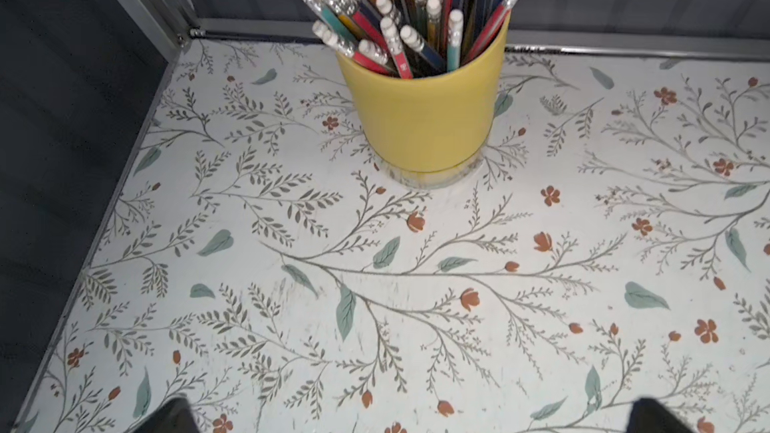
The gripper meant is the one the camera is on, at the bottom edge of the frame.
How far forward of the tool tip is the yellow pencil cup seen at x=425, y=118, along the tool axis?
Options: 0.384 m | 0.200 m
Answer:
0.200 m
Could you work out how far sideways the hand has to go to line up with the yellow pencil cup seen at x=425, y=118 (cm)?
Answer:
1.0 cm right
